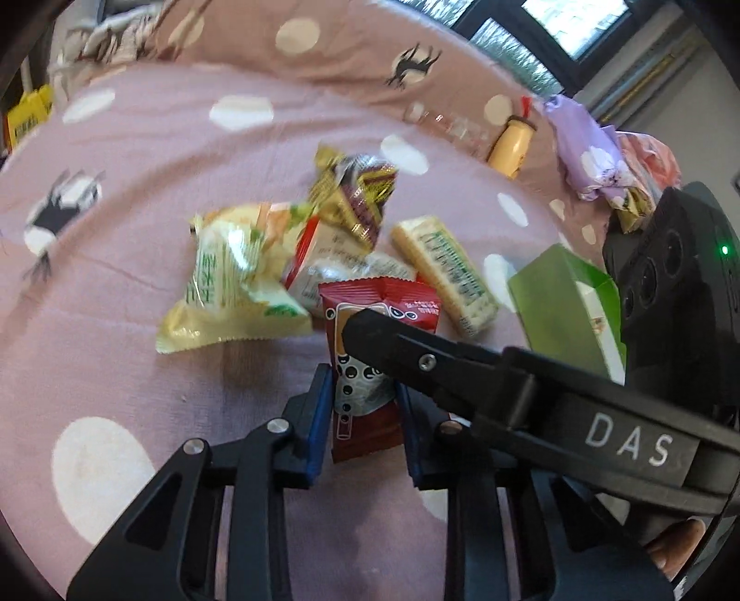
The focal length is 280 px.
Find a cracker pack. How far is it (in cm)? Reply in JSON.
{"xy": [444, 273], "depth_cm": 19.6}
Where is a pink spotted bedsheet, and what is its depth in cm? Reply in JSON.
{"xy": [139, 259], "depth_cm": 12.0}
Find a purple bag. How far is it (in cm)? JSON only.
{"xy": [588, 148], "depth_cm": 44.2}
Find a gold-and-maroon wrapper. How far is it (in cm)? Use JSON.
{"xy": [356, 194], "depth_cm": 16.1}
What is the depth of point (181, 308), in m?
0.110
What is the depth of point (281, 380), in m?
0.133
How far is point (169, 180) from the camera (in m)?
0.147
